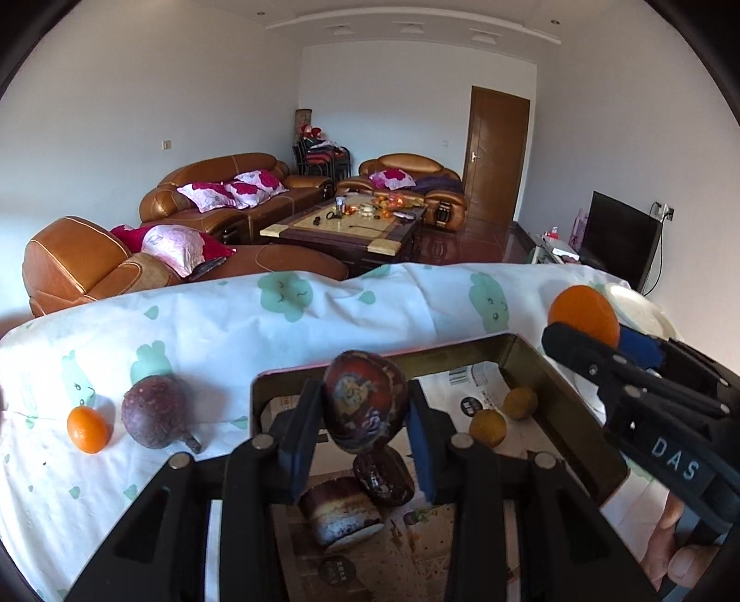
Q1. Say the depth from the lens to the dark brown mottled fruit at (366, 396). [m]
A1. 0.098 metres

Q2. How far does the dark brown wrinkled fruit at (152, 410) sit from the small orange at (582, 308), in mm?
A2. 244 millimetres

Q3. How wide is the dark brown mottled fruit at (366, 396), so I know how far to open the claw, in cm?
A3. 3.1 centimetres

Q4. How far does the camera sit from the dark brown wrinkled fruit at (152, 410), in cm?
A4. 13.0 centimetres

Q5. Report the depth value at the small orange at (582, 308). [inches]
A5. 4.3 inches

